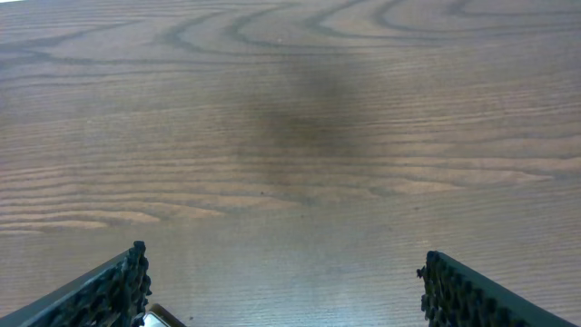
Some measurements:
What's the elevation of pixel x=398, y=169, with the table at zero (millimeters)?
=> around 0 mm
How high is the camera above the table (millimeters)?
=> around 331 mm
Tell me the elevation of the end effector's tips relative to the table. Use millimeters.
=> around 230 mm
